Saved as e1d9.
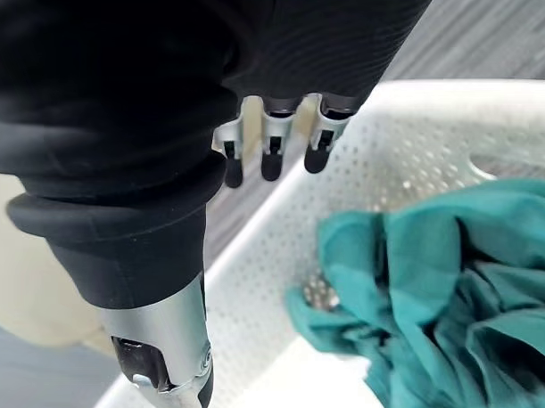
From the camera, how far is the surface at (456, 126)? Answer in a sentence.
That's 17.1 cm.

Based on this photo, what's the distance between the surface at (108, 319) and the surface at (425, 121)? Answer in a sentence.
It's about 20.3 cm.

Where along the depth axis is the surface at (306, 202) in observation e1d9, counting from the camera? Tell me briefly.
Roughly 20.3 cm from the viewpoint.

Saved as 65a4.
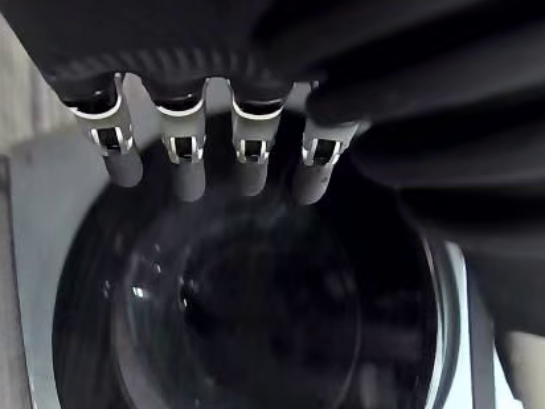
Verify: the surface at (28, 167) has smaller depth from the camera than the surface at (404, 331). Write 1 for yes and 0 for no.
0

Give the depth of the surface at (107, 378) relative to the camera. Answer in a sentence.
It's about 44.0 cm away.

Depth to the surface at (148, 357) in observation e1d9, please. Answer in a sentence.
I'd estimate 7.7 cm.

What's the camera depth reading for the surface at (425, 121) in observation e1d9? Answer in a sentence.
I'd say 18.4 cm.

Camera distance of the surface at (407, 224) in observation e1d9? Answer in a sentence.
I'd estimate 16.3 cm.

